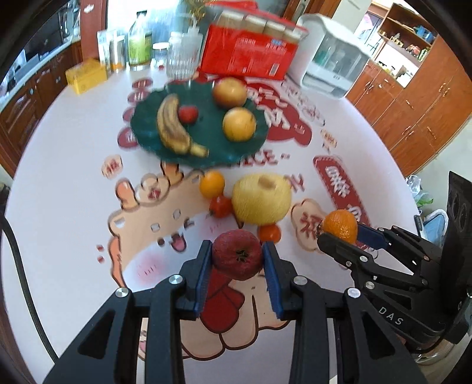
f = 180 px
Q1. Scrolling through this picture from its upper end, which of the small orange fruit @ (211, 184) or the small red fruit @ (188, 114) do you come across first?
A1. The small red fruit

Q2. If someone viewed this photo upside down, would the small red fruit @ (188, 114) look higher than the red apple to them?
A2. No

